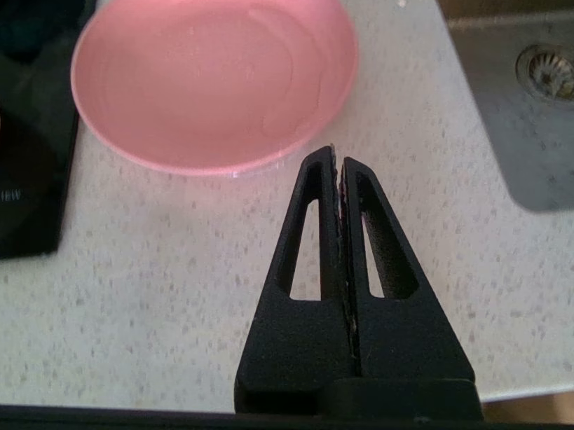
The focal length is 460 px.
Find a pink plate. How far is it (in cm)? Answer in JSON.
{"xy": [214, 62], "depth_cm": 36.2}
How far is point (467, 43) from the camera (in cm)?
63.9
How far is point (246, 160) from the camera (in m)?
0.30
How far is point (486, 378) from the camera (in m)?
0.24
